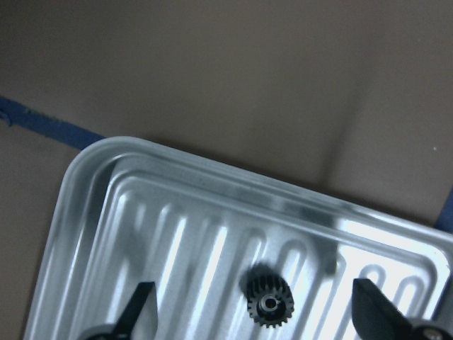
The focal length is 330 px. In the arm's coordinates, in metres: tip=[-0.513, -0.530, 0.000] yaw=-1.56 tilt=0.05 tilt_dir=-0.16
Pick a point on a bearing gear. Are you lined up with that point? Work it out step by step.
Bearing gear: at (270, 297)
Going straight down, the gripper lands at: (252, 288)
Error right in the picture: about 0.007 m
Error up in the picture: about 0.001 m
Picture right, in the arm's axes = (cos(yaw), sin(yaw)) = (cos(-1.56), sin(-1.56)) = (0.011, -1.000)
Picture up, in the arm's axes = (-sin(yaw), cos(yaw)) = (1.000, 0.011)
Move = error right * picture right + error up * picture up = 0.007 * (0.011, -1.000) + 0.001 * (1.000, 0.011) = (0.001, -0.007) m
New position = tip + move = (-0.513, -0.530) + (0.001, -0.007) = (-0.512, -0.537) m
Length of the move = sqrt(0.001^2 + (-0.007)^2) = 0.007 m
Lined up (within 0.02 m)? 0.007 < 0.02, so yes
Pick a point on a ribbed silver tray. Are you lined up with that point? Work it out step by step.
Ribbed silver tray: at (148, 212)
Going straight down, the gripper lands at: (252, 288)
Error right in the picture: about -0.048 m
Error up in the picture: about 0.040 m
Picture right, in the arm's axes = (cos(yaw), sin(yaw)) = (cos(-1.56), sin(-1.56)) = (0.011, -1.000)
Picture up, in the arm's axes = (-sin(yaw), cos(yaw)) = (1.000, 0.011)
Move = error right * picture right + error up * picture up = -0.048 * (0.011, -1.000) + 0.040 * (1.000, 0.011) = (0.039, 0.048) m
New position = tip + move = (-0.513, -0.530) + (0.039, 0.048) = (-0.474, -0.482) m
Length of the move = sqrt(0.039^2 + 0.048^2) = 0.062 m
Lined up (within 0.02 m)? 0.062 >= 0.02, so no
